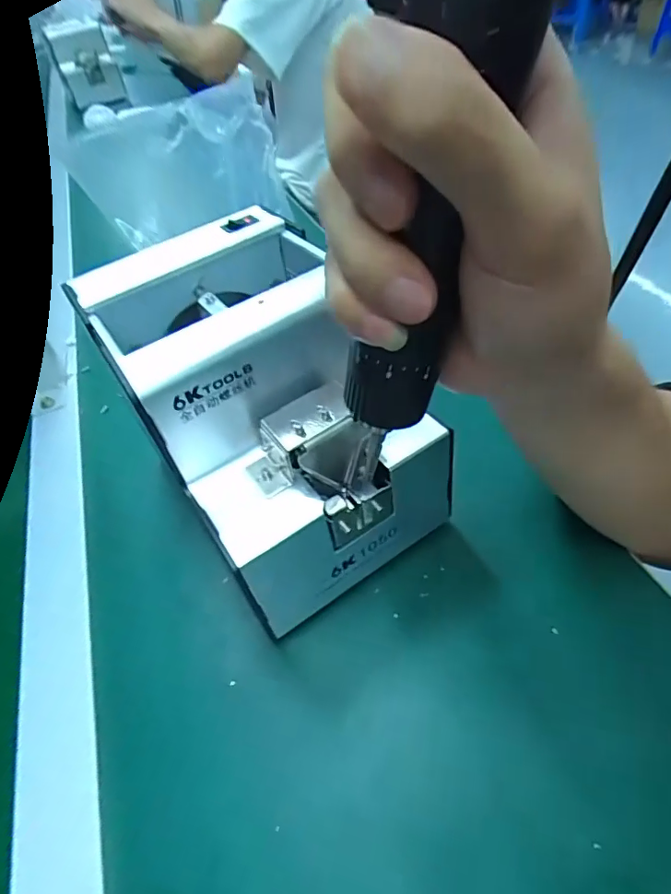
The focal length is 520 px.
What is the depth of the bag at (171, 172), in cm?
42.1
